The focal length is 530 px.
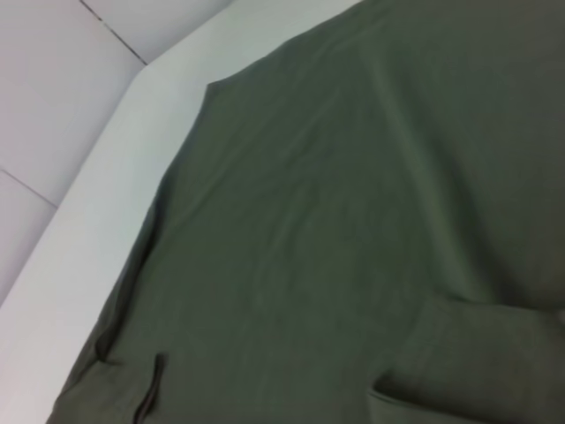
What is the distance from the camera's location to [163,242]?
1.812 feet

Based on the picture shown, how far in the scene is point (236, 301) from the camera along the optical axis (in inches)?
16.03

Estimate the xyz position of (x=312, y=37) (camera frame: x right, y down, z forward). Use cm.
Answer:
(2.9, -20.5, 62.4)

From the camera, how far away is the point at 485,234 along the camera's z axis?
0.292 m

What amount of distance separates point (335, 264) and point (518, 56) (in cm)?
18.8

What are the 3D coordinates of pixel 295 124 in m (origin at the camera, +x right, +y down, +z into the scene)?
(0.008, -0.087, 0.520)

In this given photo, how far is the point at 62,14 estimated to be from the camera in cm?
100.1

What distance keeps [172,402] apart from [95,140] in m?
0.747

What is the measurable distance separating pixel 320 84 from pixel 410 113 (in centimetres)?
15.3

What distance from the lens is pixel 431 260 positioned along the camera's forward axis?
30.6cm

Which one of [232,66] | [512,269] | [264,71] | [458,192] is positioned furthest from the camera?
[232,66]

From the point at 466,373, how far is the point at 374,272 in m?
0.094

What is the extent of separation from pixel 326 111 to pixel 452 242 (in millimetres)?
230

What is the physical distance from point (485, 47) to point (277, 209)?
0.201 meters

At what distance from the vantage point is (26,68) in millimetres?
931

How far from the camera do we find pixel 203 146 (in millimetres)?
645

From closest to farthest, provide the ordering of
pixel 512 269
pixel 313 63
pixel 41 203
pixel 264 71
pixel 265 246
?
pixel 512 269, pixel 265 246, pixel 313 63, pixel 264 71, pixel 41 203

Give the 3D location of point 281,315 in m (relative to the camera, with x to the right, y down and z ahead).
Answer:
(-0.004, 0.069, 0.363)

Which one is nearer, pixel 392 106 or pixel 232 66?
pixel 392 106

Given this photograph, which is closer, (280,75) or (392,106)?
(392,106)

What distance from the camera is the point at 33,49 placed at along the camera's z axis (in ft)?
3.105

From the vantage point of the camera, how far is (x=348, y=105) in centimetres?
47.6

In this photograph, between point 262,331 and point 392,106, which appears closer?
point 262,331
